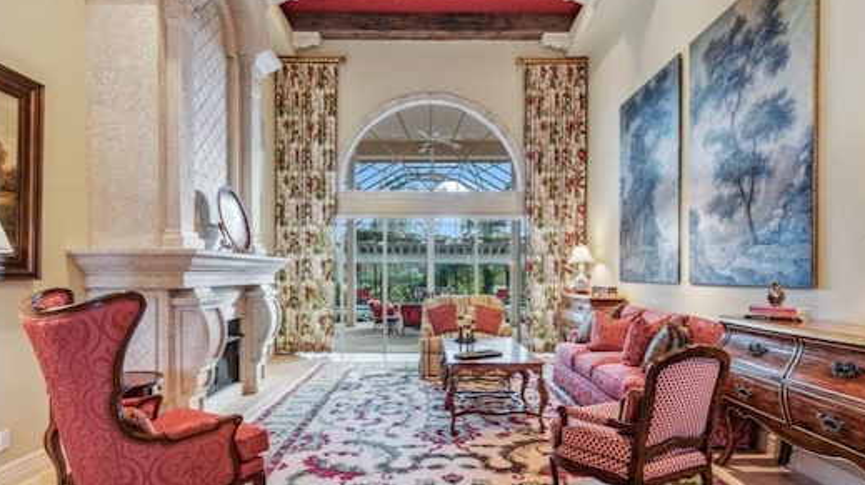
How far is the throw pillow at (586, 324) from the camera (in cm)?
559.0
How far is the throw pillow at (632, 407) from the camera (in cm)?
253.1
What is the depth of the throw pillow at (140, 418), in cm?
216.0
